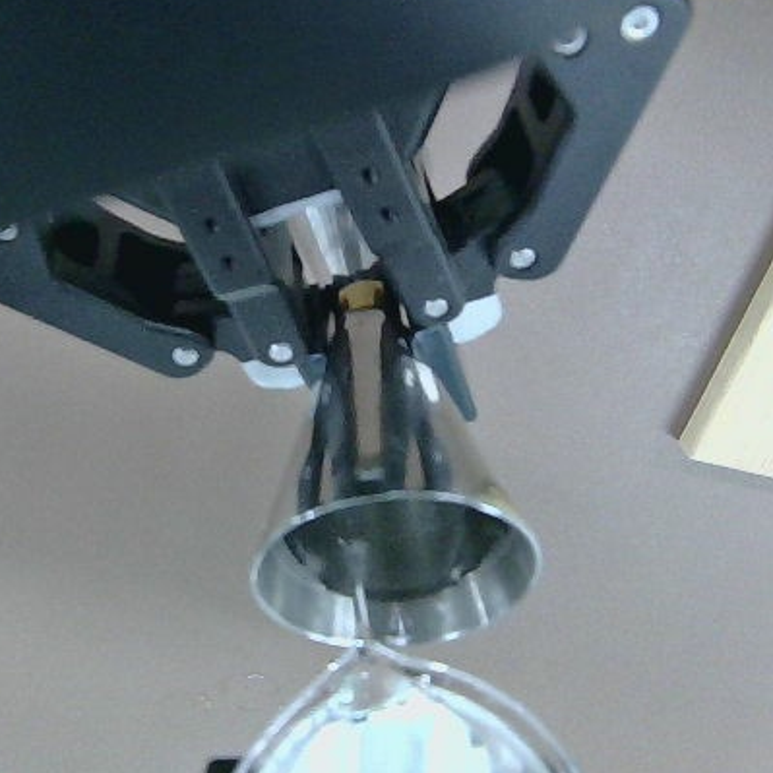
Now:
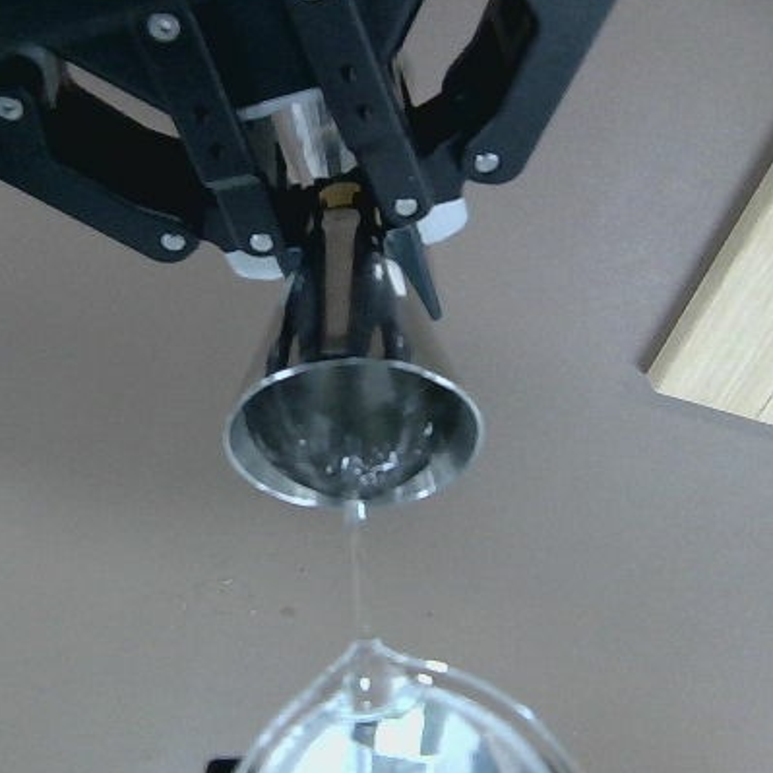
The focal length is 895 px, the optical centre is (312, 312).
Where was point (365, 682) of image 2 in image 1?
moved
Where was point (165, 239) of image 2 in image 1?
[177, 354]
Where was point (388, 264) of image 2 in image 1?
[418, 368]
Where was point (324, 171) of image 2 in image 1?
[343, 267]
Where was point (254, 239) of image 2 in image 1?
[273, 349]
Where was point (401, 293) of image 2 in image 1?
[435, 398]
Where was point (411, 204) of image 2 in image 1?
[441, 305]
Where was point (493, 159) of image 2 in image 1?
[528, 254]
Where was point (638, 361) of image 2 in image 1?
[669, 426]
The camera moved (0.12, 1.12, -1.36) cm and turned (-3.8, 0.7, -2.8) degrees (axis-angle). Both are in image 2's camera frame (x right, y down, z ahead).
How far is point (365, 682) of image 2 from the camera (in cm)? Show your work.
In image 1: it moved, so can't triangulate
Estimated depth ≈ 13.0 cm
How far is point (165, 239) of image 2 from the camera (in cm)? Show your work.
In image 1: (177, 354)
Lens distortion: small
Without the rotation = (177, 354) rotated by (3.8, -0.7, 2.8) degrees = (165, 288)
Shift in y = 288 - 239 = 49 px
Pixels from centre = 288 - 312 = -24 px
Depth = (focal length · move down - pixels from centre · move ahead) / shift = (895 · 1.12 - (-24) · (-1.36)) / 49 = (1002.4 - 32.64) / 49 = 969.76 / 49 = 19.8 cm
